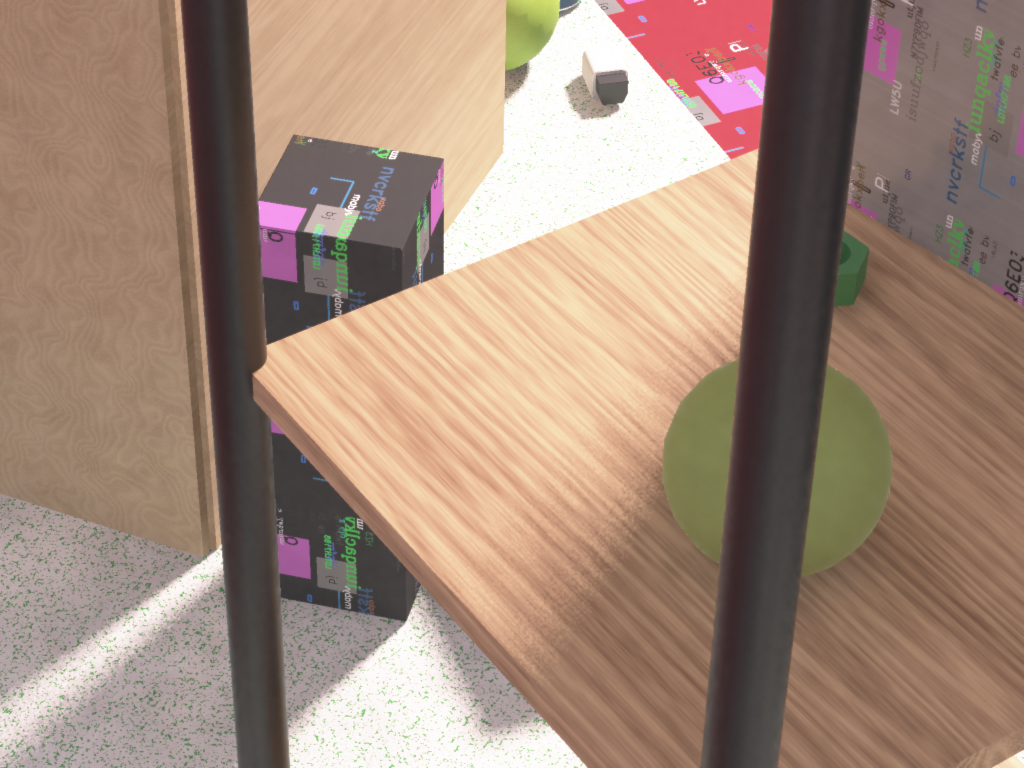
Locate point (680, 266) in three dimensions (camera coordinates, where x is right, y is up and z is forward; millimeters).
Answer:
(57, 40, 902)

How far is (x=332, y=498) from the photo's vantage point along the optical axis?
1.175m

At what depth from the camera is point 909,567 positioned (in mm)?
794

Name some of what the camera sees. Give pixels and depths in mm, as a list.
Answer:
- plug (605,74): 1522 mm

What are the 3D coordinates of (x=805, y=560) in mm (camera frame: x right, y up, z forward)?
(84, -50, 762)

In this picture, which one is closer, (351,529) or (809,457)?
(809,457)

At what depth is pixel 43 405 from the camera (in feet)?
4.012

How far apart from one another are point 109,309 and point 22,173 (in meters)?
0.072

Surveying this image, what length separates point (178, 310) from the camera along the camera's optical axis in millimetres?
1149

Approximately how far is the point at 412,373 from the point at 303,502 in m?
0.333

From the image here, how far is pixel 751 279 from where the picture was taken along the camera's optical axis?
56.4 cm

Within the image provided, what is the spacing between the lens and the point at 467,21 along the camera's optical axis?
54.29 inches

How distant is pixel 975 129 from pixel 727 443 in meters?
0.176

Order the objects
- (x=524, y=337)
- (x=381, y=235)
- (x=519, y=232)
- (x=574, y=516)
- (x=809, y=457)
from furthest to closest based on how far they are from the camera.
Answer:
(x=519, y=232), (x=381, y=235), (x=524, y=337), (x=574, y=516), (x=809, y=457)

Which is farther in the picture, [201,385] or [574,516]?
[201,385]

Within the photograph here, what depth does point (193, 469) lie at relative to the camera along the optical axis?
47.60 inches

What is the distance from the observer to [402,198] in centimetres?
110.1

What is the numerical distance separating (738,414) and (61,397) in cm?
67.5
